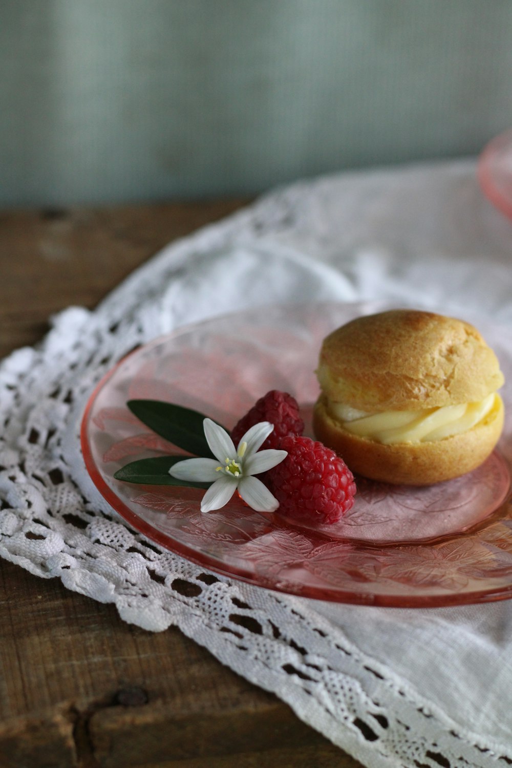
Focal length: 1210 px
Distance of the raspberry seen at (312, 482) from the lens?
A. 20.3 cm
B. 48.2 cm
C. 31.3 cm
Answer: C. 31.3 cm
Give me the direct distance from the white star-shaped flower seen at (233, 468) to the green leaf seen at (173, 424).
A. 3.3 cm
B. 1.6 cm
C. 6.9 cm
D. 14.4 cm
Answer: A. 3.3 cm
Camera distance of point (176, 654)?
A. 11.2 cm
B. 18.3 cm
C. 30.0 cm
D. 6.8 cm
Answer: C. 30.0 cm
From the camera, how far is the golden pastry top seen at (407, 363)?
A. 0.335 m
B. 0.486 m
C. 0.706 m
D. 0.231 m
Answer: A. 0.335 m
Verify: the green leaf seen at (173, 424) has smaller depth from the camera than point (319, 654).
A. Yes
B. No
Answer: B. No
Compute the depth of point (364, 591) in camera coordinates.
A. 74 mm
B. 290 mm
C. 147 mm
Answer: B. 290 mm
